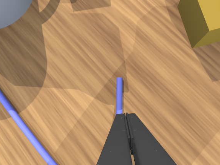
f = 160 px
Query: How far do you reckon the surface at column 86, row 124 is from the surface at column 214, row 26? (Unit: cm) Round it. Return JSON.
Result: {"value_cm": 13}
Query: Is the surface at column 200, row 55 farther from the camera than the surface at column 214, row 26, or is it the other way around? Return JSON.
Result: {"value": "surface at column 200, row 55"}
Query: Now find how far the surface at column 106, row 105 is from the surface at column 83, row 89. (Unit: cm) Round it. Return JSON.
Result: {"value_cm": 3}
